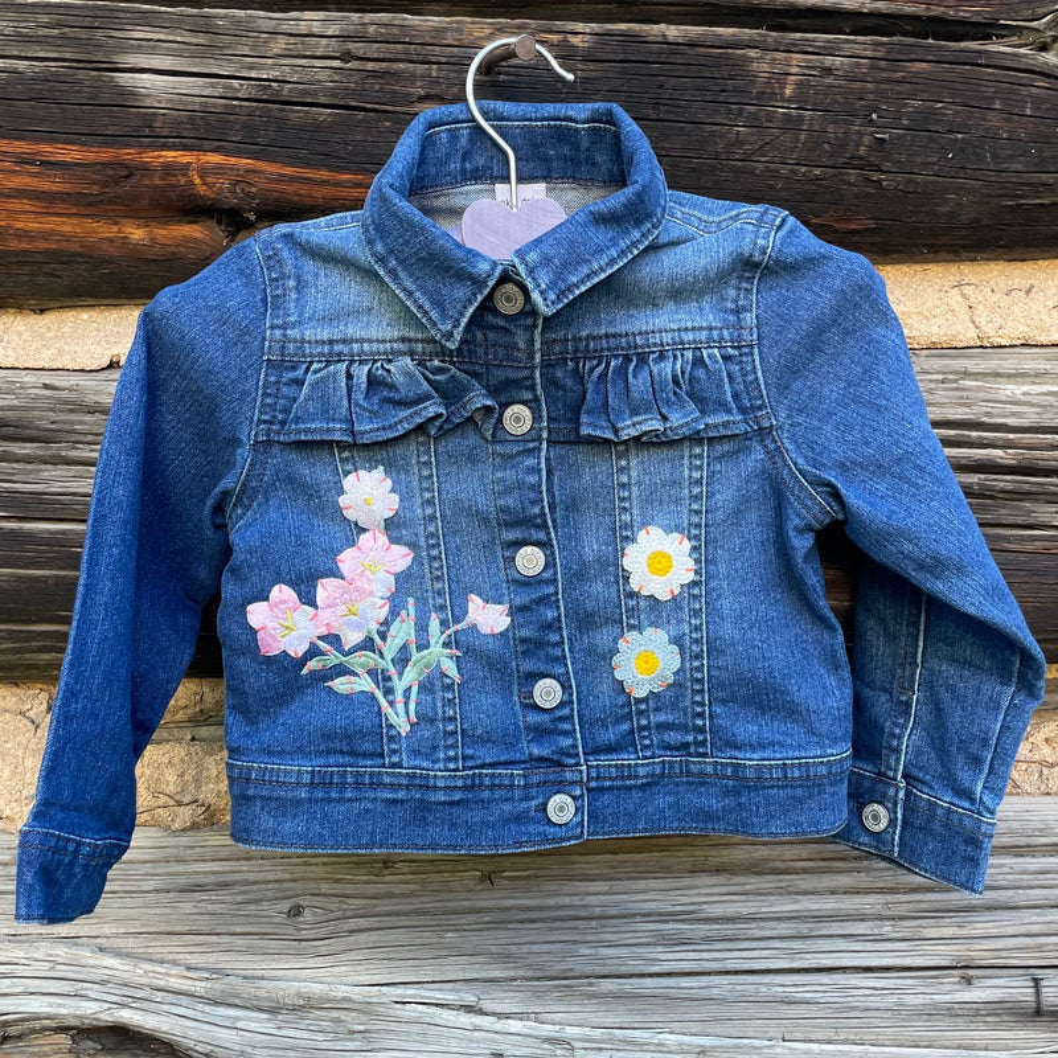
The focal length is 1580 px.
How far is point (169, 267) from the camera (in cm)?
81.4
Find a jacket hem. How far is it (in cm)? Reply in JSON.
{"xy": [524, 806], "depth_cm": 72.2}
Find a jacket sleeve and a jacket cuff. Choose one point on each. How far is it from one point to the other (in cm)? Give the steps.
Jacket sleeve: at (905, 571), depth: about 71.7 cm
Jacket cuff: at (917, 832), depth: about 74.6 cm
Difference in the image plane: about 12.4 cm
Depth difference = 74.6 - 71.7 = 2.9 cm
Distance = sqrt(difference in the image plane^2 + depth difference^2) = sqrt(12.4^2 + 2.9^2) = 12.7 cm
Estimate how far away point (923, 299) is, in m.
0.83
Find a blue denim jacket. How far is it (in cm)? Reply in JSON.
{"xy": [532, 537], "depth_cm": 72.3}
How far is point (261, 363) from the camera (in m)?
0.72
